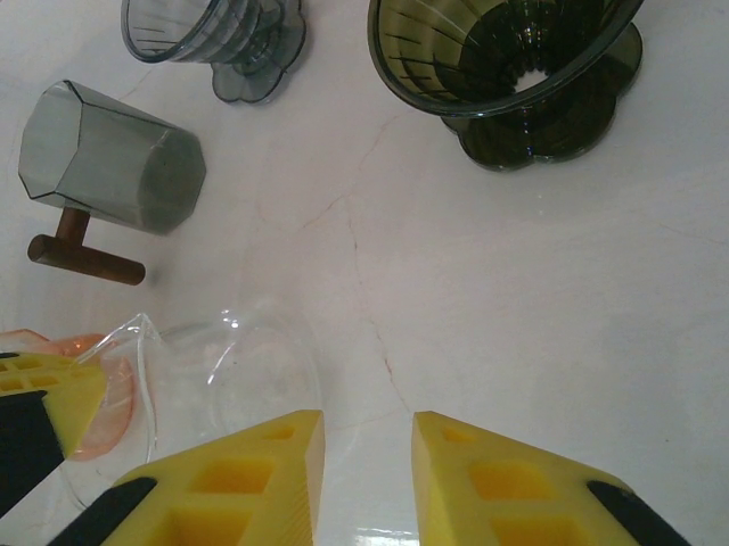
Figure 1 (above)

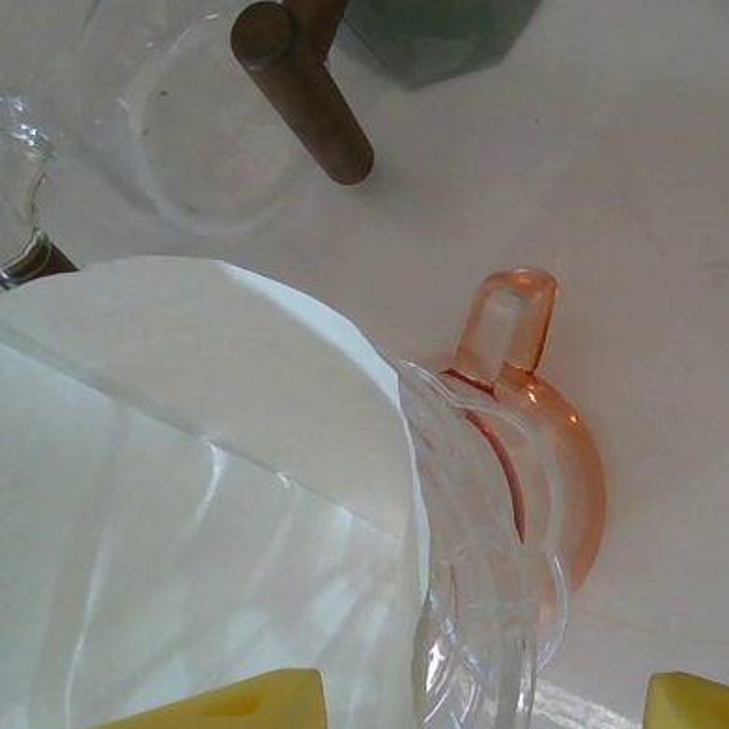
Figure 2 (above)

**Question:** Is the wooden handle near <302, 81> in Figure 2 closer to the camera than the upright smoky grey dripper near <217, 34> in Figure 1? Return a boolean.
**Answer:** True

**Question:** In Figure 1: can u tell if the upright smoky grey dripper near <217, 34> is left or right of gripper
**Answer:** Left

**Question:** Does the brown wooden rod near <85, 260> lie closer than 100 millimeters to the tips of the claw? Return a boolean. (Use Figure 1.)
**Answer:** False

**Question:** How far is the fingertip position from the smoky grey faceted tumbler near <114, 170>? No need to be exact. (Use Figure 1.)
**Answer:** Approximately 284 millimeters

